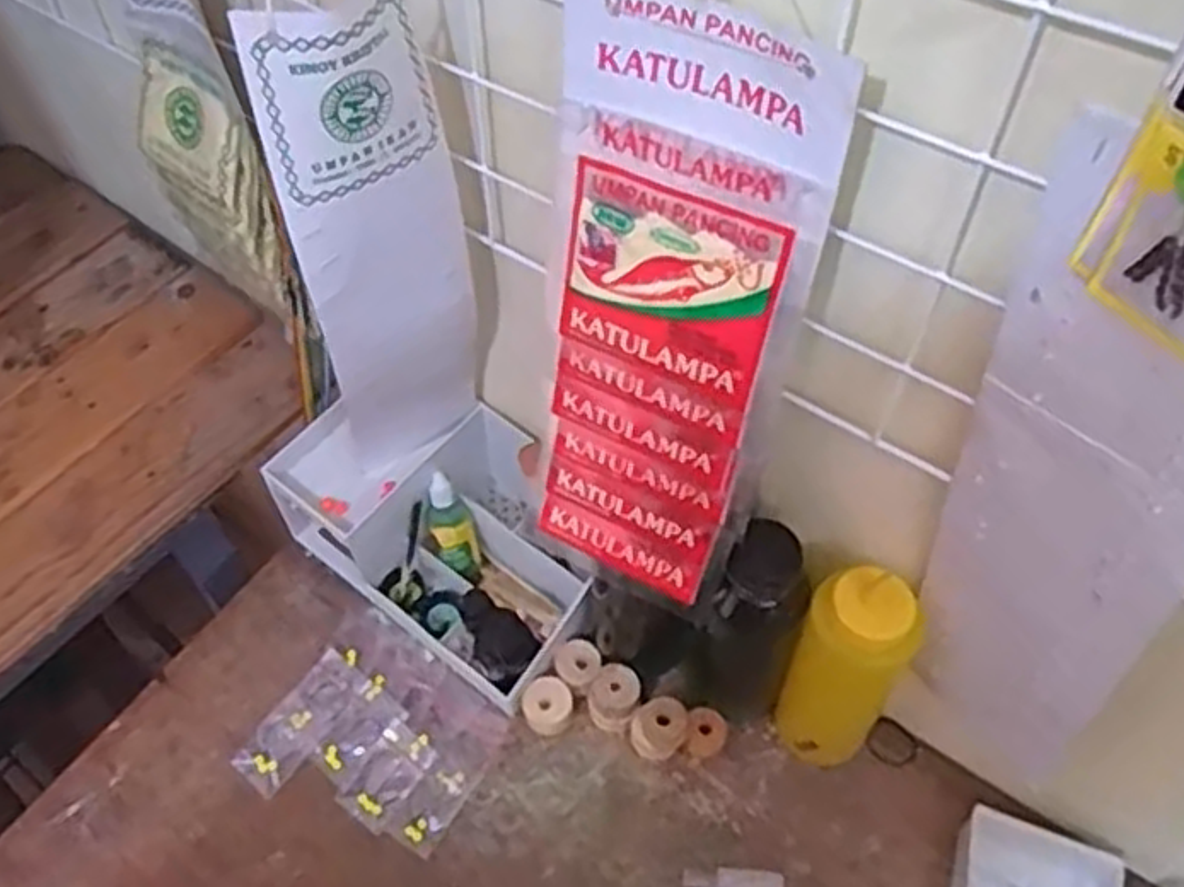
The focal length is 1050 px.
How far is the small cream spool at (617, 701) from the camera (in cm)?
71.3
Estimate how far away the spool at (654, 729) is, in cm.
69.4
